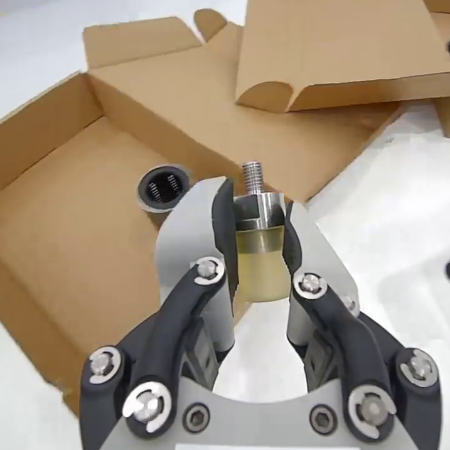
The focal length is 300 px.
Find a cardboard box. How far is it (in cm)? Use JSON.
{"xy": [351, 33], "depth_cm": 40.0}
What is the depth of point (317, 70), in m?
0.361
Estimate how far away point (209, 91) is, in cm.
35.6
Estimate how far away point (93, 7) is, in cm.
168.5
